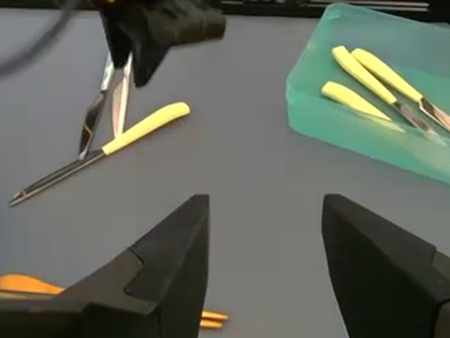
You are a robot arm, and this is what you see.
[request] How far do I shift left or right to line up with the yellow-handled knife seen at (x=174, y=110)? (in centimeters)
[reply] 7 cm left
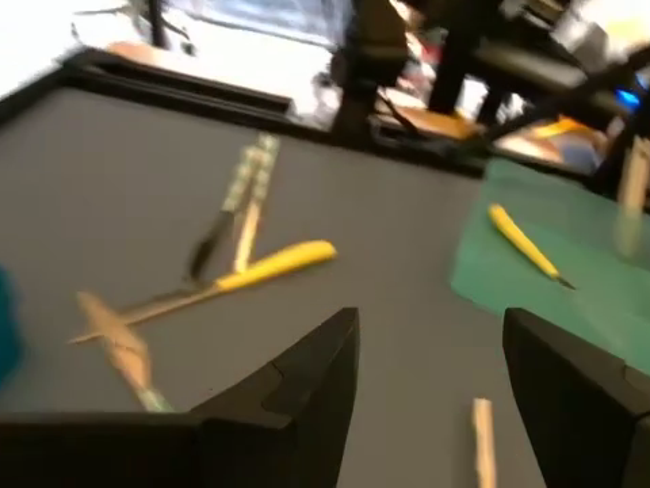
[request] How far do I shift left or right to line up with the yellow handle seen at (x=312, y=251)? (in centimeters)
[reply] 8 cm left
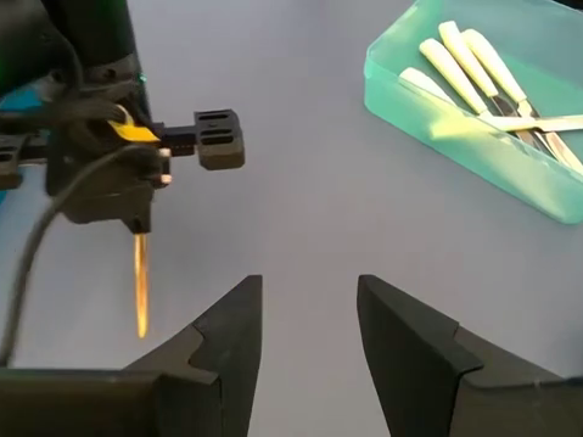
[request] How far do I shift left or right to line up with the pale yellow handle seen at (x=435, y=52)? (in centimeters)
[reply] 17 cm right
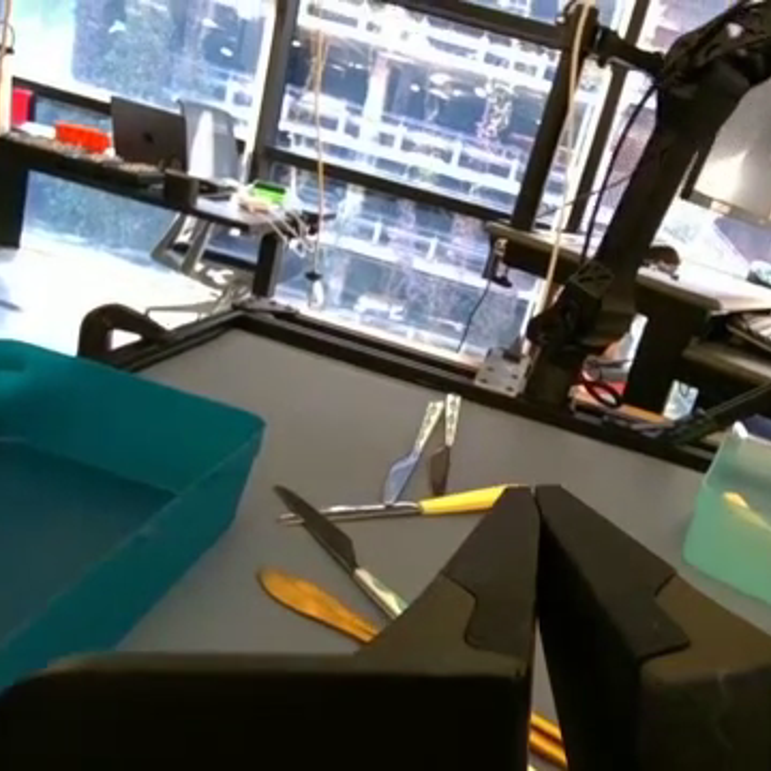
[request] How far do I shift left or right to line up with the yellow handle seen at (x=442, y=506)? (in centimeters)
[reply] 3 cm left
